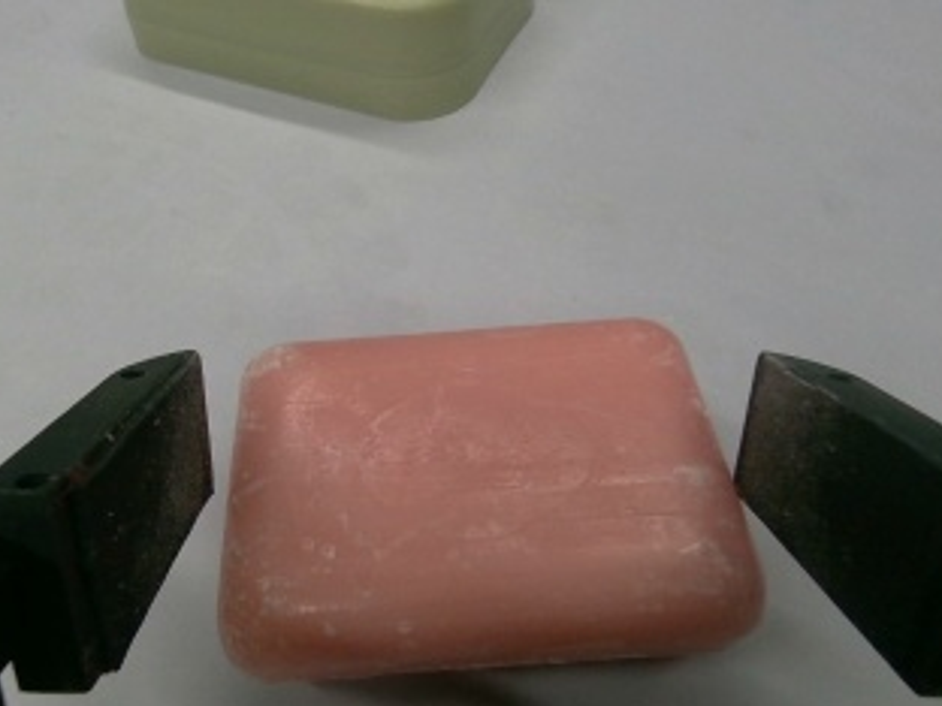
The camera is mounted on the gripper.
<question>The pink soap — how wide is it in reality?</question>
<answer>6.4 cm</answer>
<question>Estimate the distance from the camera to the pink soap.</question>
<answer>8.0 cm</answer>
